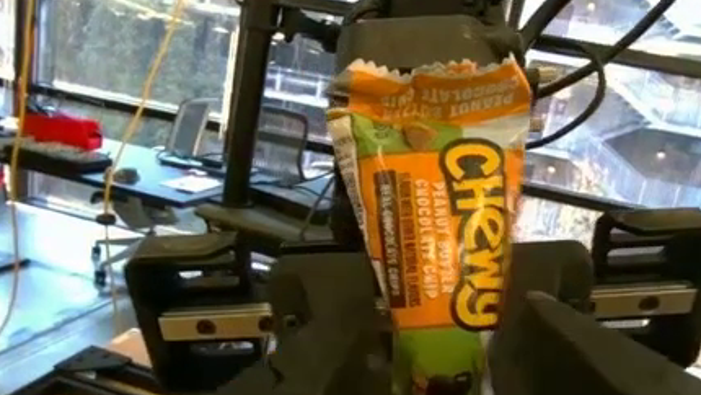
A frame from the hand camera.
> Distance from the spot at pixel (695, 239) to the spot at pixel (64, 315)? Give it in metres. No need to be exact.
Approximately 2.77 metres
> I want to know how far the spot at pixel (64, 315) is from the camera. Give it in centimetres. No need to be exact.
Approximately 247 centimetres
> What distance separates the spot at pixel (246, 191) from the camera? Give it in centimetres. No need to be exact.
Approximately 100 centimetres
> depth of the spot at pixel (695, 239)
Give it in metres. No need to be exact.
Approximately 0.17 metres
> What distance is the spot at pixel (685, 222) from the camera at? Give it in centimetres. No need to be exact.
Approximately 16 centimetres
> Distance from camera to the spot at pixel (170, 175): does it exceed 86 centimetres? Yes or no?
Yes
